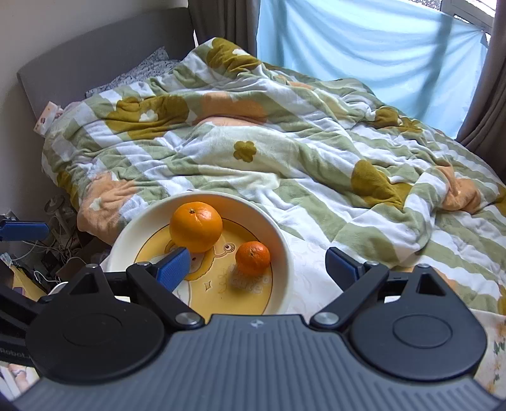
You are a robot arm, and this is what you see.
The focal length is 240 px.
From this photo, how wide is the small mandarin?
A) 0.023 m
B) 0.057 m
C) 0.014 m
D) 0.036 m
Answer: D
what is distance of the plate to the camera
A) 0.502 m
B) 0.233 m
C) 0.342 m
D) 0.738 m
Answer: B
